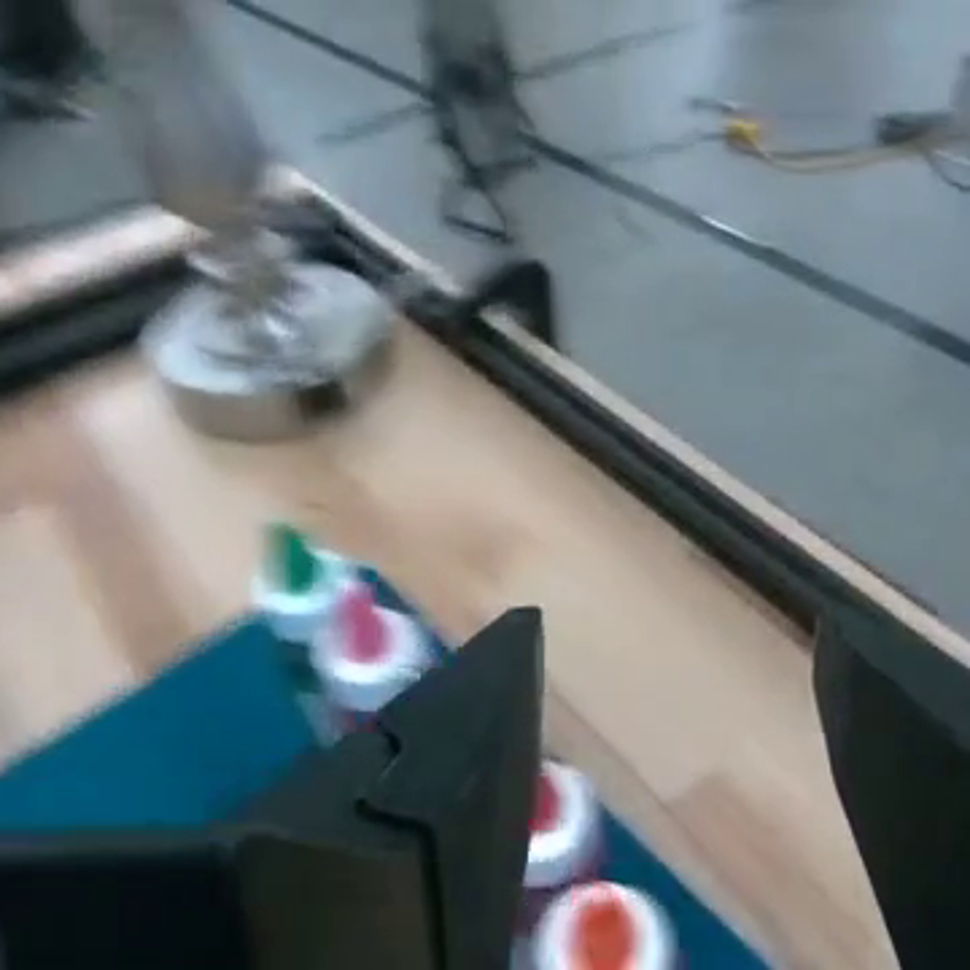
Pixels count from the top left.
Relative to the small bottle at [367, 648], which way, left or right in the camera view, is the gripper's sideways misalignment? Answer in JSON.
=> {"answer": "right"}
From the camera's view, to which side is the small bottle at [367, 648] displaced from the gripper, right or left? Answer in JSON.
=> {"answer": "left"}
